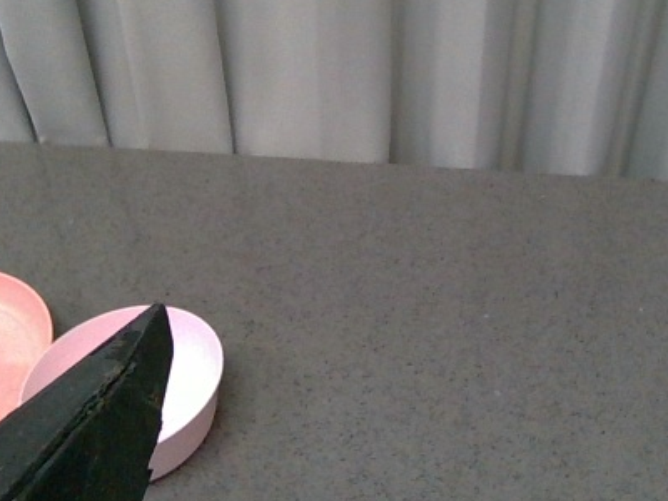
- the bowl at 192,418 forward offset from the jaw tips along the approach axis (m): 0.179
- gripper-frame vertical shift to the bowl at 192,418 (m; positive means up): -0.240
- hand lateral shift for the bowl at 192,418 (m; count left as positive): 0.113
